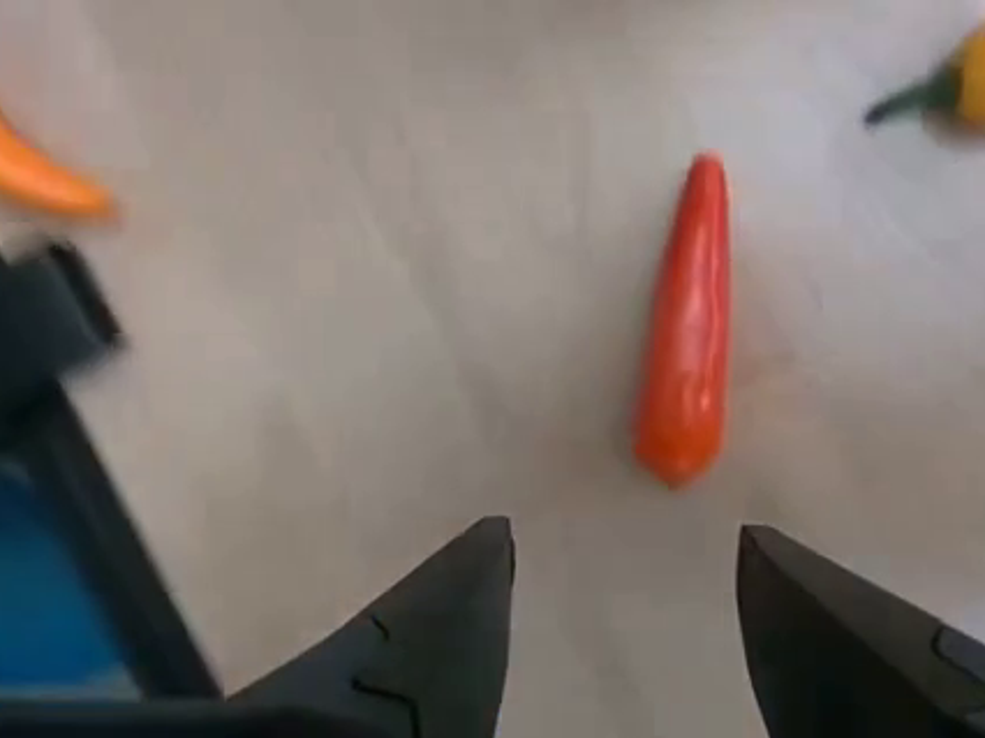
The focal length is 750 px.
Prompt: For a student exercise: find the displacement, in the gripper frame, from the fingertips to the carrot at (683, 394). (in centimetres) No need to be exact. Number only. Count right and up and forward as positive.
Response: [1, 2, 2]

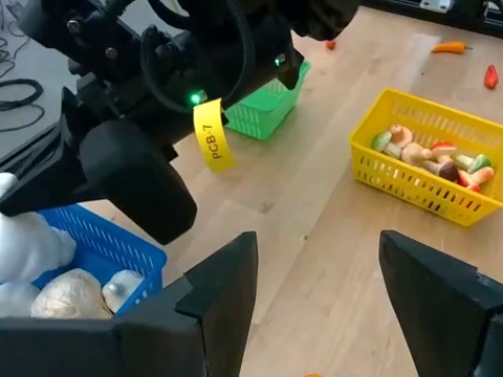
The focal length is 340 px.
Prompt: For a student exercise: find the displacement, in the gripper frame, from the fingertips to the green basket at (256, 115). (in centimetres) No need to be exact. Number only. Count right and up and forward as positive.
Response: [-4, 1, 28]

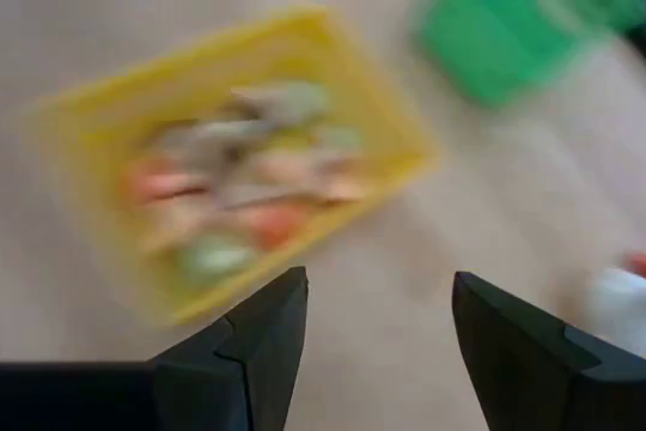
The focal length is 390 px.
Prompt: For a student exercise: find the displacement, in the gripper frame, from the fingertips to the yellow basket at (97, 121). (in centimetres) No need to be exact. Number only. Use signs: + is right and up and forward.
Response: [-13, 3, 9]

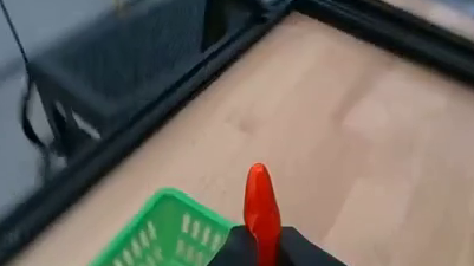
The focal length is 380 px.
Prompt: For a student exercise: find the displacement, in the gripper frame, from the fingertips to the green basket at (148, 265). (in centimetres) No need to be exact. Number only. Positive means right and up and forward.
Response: [-6, -7, 10]

